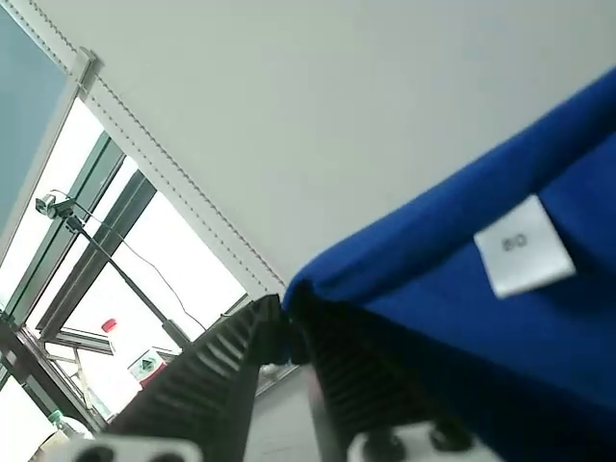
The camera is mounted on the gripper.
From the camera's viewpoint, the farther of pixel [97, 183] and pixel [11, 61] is pixel [97, 183].
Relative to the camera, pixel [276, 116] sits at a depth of 58.5 cm.
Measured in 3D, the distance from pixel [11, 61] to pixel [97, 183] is 39.9 cm.
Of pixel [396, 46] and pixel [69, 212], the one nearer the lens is pixel [396, 46].
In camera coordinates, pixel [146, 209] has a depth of 140.5 cm.
